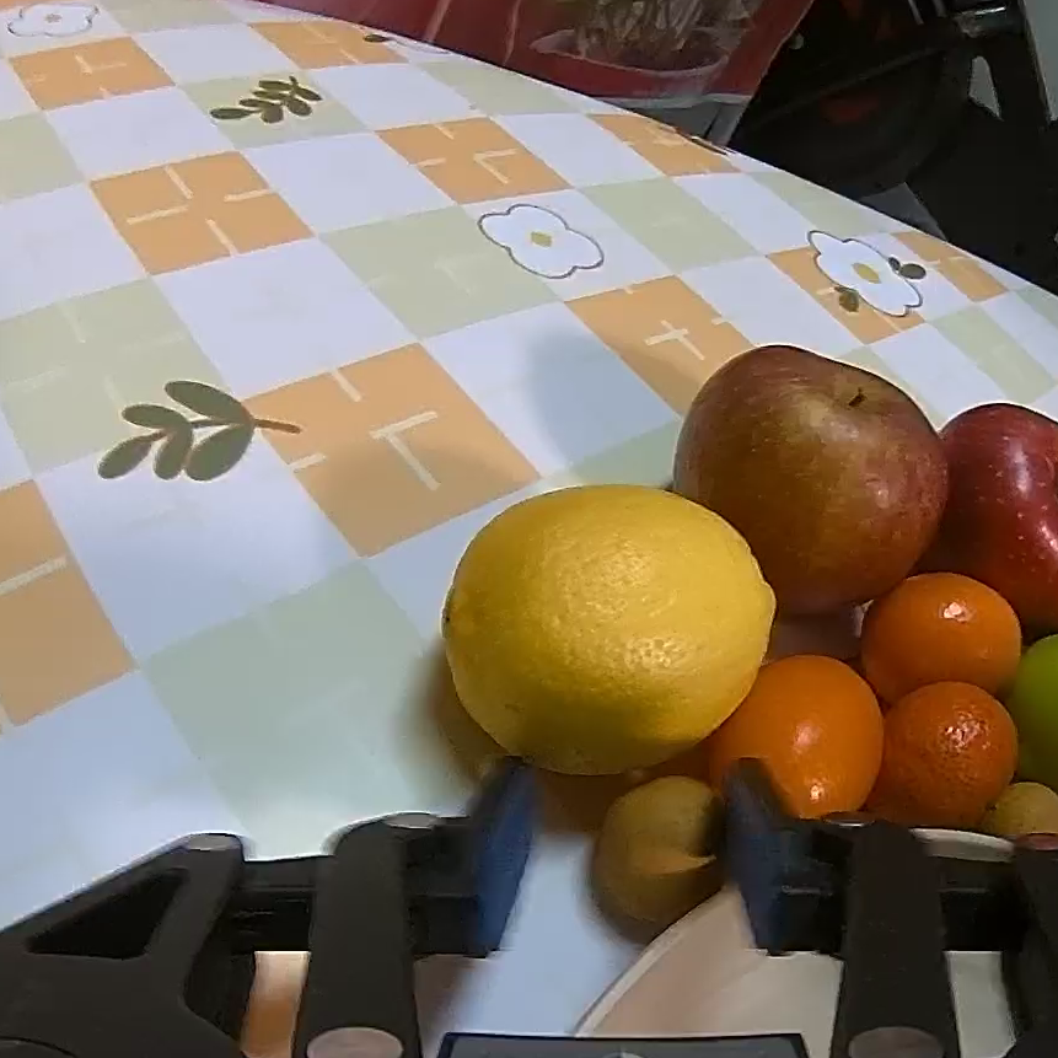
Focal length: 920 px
which nearer the exercise bike near (x=864, y=102) or the small lemon near (x=605, y=617) ... The small lemon
3D dist the exercise bike near (x=864, y=102) to the small lemon near (x=605, y=617) ... 130.8 cm
the small lemon near (x=605, y=617) est. width ... 6.2 cm
